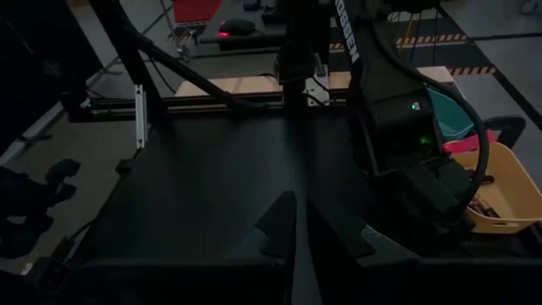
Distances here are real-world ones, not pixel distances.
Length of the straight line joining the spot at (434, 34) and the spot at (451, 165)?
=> 295.0 cm
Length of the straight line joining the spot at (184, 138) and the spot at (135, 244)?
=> 26.9 cm
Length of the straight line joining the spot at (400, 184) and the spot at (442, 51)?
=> 268.6 cm
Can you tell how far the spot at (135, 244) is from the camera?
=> 47.5 cm
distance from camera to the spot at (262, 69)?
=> 246.6 cm
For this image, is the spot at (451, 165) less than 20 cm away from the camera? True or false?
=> false
